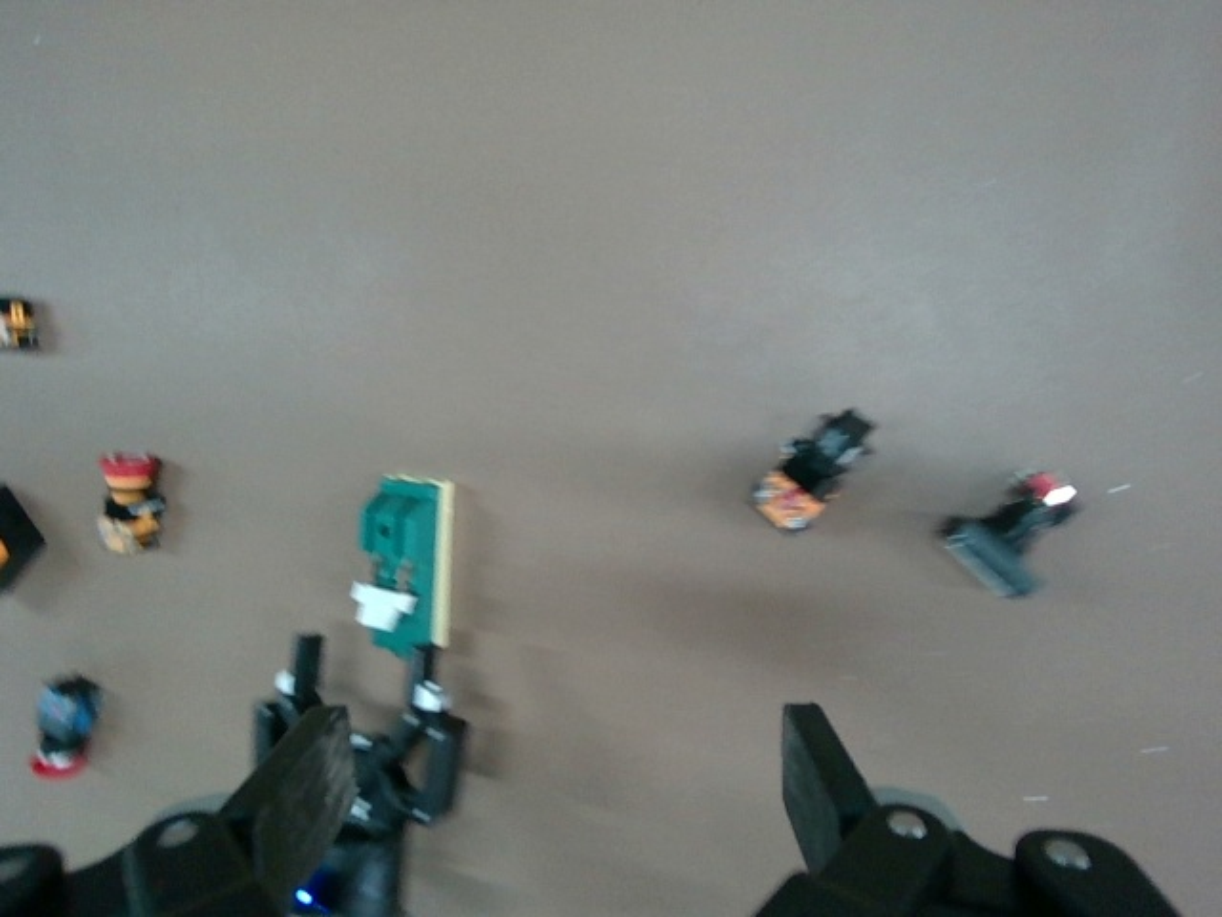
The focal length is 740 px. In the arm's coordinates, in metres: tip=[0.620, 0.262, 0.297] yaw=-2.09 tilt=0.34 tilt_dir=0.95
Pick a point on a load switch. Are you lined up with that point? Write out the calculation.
Load switch: at (407, 560)
Where the gripper would land: (756, 519)
Error right in the image ≈ -0.218 m
Error up in the image ≈ -0.028 m
Image right, in the arm's axes = (cos(yaw), sin(yaw)) = (cos(-2.09), sin(-2.09)) = (-0.496, -0.868)
Image up, in the arm's axes = (-sin(yaw), cos(yaw)) = (0.868, -0.496)
Move = error right · image right + error up · image up = -0.218 · (-0.496, -0.868) + (-0.028) · (0.868, -0.496) = (0.084, 0.203) m
Goal = tip + move = (0.620, 0.262) + (0.084, 0.203) = (0.704, 0.465) m
Distance to move = √(0.084² + 0.203²) = 0.220 m
Lined up (within 0.02 m)? 0.220 ≥ 0.02, so no
